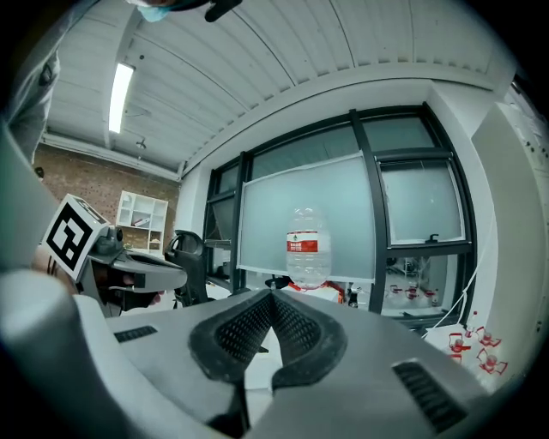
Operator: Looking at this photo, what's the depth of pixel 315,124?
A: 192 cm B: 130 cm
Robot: B
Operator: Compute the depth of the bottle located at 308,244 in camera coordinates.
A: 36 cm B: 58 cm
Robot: B
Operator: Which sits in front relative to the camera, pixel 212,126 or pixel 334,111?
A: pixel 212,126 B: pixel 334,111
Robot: B
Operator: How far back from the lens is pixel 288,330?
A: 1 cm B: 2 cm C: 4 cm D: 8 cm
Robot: D
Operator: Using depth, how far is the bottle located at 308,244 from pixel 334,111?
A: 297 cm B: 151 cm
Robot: B
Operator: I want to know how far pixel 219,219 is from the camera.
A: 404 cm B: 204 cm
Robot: B
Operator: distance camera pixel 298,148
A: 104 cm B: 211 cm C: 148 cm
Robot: C
